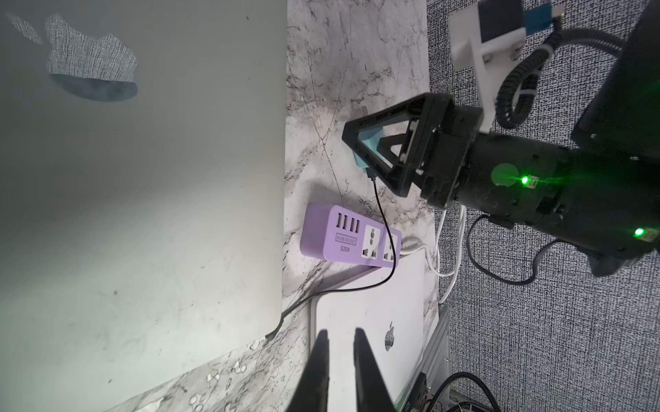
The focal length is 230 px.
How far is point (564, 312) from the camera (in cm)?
49.0
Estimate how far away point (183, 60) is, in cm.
12.4
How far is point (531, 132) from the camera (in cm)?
45.1
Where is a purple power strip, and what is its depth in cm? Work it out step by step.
Position in the image: (343, 231)
Opposite edges: (346, 263), (355, 213)
Size in the image = √((355 - 346)² + (263 - 213)²) = 51 px
Physical size ≈ 4.7 cm
Distance from the camera = focal length × physical size / size in the image = 230 × 4.7 / 51 = 21.2 cm
